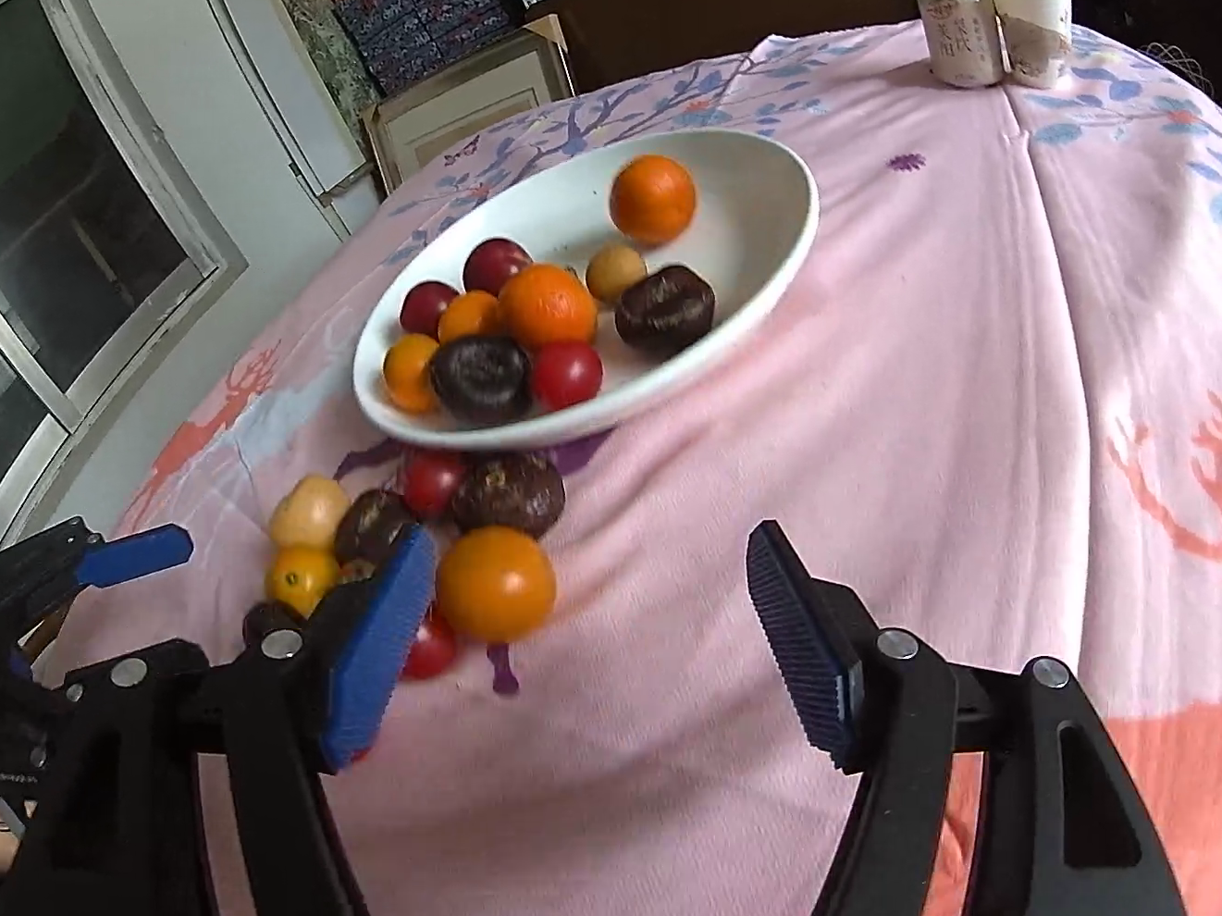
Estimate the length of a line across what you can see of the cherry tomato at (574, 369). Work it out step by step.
True size ≈ 2.9 cm
Opposite edges: (530, 384), (601, 361)
Apparent size = √((601 - 530)² + (384 - 361)²) = 75 px
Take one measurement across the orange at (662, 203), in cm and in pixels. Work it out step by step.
True size ≈ 4.5 cm
Opposite edges: (614, 180), (691, 218)
Apparent size = √((691 - 614)² + (218 - 180)²) = 86 px
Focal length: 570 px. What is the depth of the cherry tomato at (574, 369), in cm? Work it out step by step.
Distance = focal length × true size / apparent size = 570 × 2.9 / 75 = 22.0 cm
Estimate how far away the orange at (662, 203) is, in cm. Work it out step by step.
Distance = focal length × true size / apparent size = 570 × 4.5 / 86 = 29.8 cm
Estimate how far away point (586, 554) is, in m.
0.19
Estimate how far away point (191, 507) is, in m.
0.32
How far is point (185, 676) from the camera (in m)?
0.07
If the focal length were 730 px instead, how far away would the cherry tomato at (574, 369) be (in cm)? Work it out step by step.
Distance = focal length × true size / apparent size = 730 × 2.9 / 75 = 28.2 cm
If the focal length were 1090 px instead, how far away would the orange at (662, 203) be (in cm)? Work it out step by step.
Distance = focal length × true size / apparent size = 1090 × 4.5 / 86 = 57.0 cm
